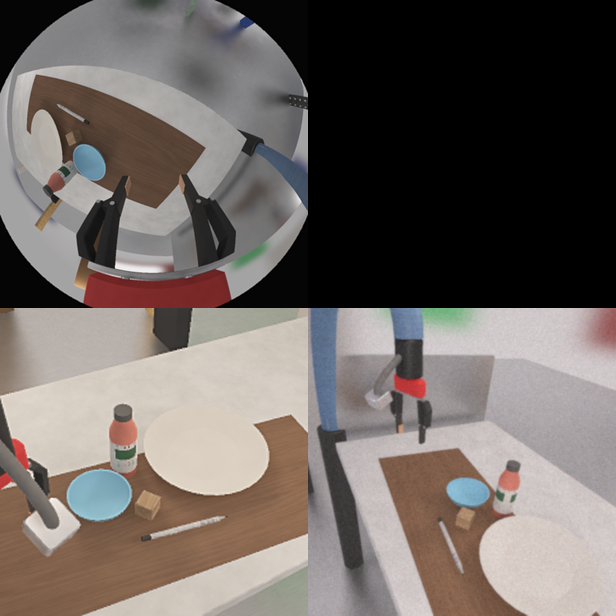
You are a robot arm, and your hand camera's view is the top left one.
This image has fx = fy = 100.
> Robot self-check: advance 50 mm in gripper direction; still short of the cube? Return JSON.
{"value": true}
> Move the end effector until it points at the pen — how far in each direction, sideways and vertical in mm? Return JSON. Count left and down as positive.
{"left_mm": 206, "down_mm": -101}
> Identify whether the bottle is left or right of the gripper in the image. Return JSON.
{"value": "left"}
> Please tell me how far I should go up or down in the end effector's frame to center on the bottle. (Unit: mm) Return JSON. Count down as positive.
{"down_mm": 43}
